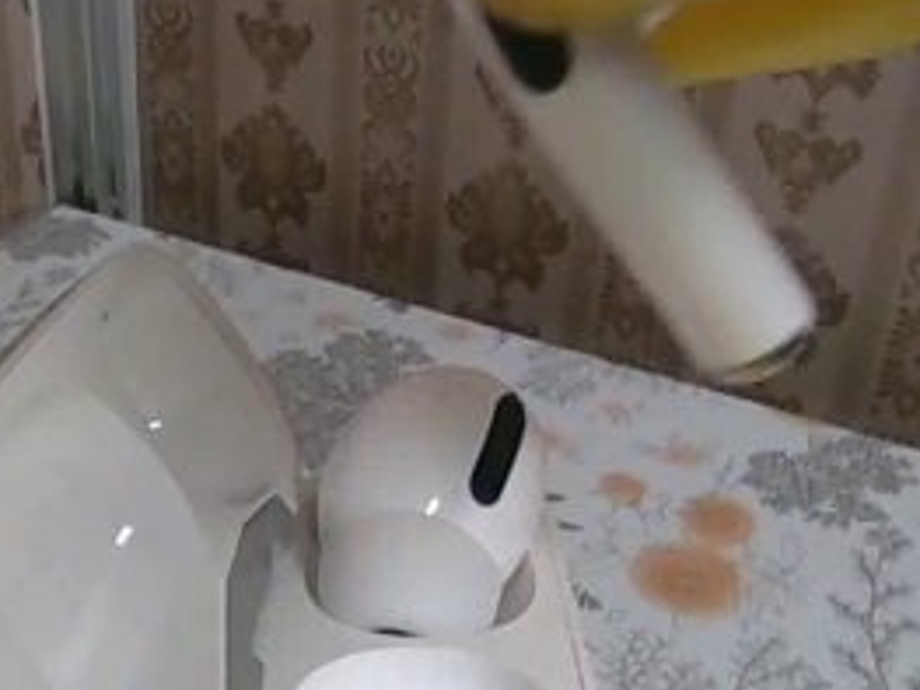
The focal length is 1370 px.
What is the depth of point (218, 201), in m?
0.79
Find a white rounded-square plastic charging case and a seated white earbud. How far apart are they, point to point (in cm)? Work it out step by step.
White rounded-square plastic charging case: at (85, 677), depth: about 5.8 cm
Seated white earbud: at (435, 478), depth: about 8.7 cm
Gap across the image: about 1.7 cm
Depth gap = 8.7 - 5.8 = 2.9 cm
Straight-line distance = sqrt(gap across the image^2 + depth gap^2) = sqrt(1.7^2 + 2.9^2) = 3.4 cm
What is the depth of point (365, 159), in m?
0.73
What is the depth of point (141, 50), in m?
0.77
